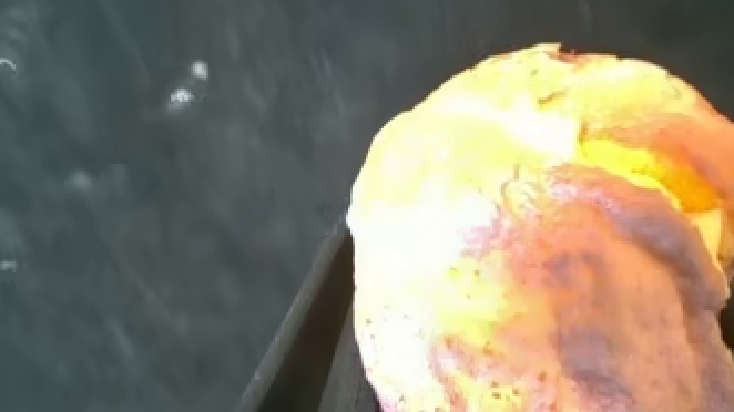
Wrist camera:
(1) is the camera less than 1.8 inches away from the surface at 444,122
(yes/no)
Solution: No.
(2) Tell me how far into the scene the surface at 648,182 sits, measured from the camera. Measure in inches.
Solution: That's 3.2 inches.
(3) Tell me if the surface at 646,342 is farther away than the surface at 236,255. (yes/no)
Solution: No.
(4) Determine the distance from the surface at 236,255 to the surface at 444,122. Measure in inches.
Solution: Around 2.4 inches.
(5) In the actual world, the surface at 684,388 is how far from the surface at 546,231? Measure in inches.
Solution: Around 0.9 inches, point to point.
